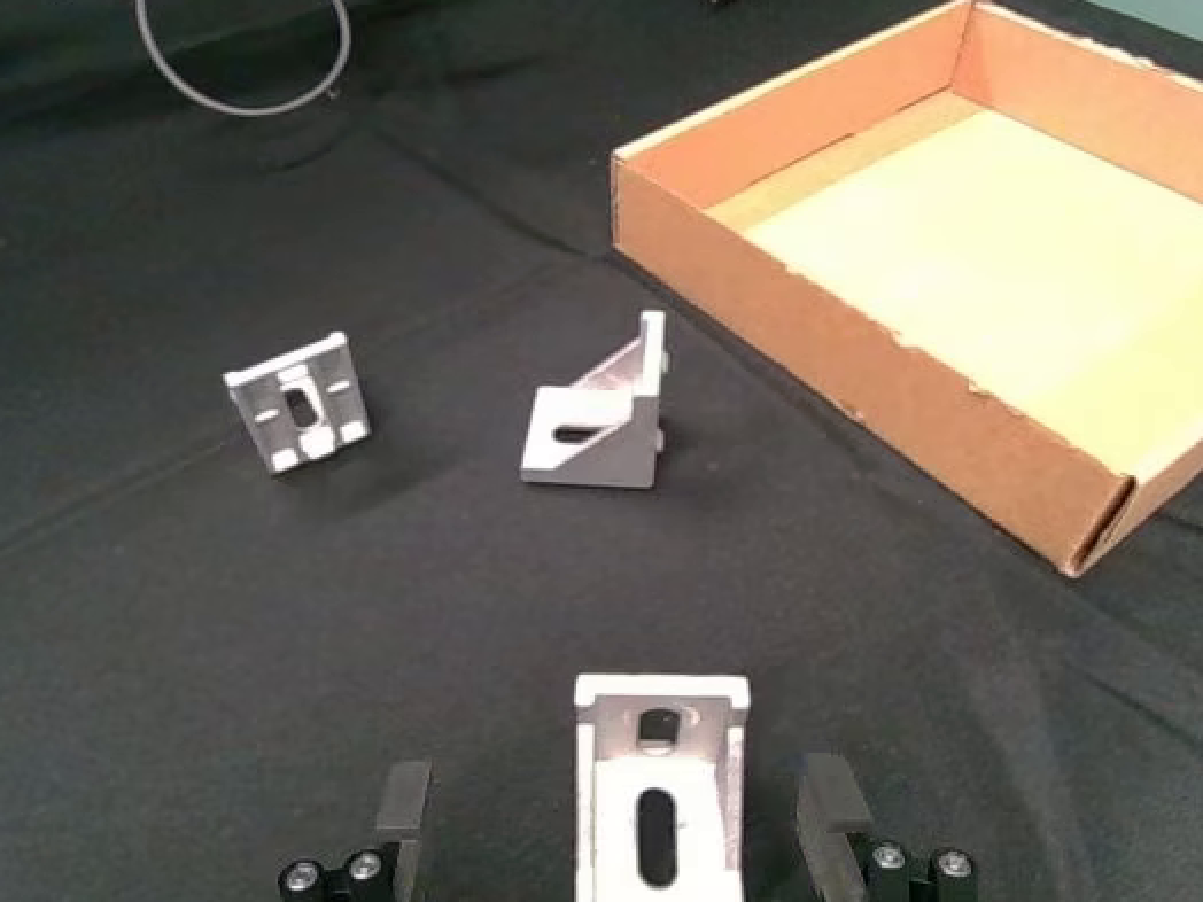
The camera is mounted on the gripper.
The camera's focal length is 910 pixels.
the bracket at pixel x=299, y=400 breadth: 3 centimeters
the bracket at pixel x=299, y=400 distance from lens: 27 centimeters
